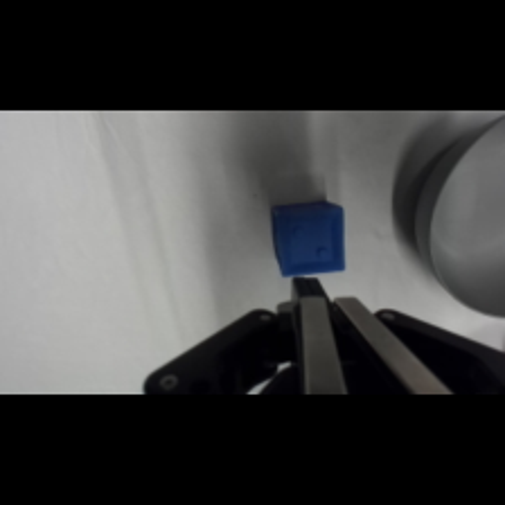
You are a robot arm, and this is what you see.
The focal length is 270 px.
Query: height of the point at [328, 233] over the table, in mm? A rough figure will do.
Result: 48
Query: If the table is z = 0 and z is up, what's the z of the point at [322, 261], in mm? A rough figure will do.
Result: 48
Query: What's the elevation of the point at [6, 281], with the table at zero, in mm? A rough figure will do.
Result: 0
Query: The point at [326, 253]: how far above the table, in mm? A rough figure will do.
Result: 49
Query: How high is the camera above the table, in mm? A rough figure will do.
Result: 279
